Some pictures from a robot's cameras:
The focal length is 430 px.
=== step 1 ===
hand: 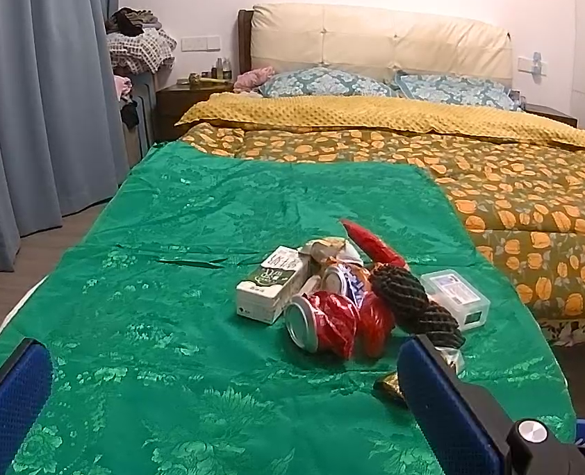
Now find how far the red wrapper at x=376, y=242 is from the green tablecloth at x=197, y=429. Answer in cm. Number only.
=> 34.6
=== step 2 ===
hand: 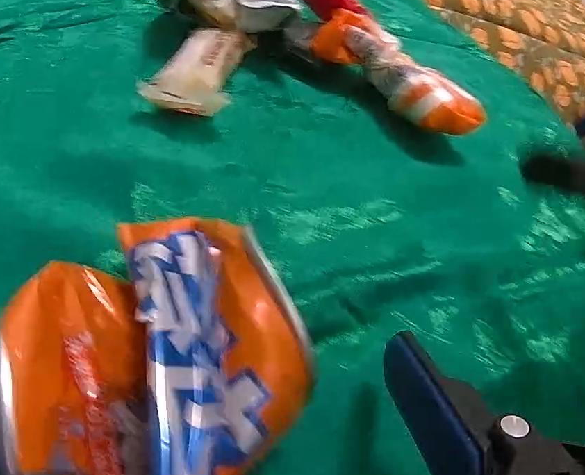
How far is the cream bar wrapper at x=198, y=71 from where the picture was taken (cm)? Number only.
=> 18.4
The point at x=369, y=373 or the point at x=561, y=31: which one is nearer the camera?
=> point at x=369, y=373
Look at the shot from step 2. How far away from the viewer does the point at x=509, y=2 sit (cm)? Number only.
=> 56.7
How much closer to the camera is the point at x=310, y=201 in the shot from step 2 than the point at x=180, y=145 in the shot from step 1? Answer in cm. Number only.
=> 79.0
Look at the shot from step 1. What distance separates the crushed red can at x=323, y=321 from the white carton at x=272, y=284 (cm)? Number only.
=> 9.4
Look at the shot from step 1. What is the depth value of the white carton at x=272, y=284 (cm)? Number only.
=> 48.8
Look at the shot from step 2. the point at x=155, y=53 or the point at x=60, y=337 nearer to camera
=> point at x=60, y=337
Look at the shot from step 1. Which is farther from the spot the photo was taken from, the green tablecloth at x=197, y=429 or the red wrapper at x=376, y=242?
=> red wrapper
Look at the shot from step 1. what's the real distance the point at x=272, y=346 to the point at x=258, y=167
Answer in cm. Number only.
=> 59.2
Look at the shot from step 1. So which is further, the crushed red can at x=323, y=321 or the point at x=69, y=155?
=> point at x=69, y=155
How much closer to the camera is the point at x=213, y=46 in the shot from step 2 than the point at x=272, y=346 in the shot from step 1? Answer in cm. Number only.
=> 24.6
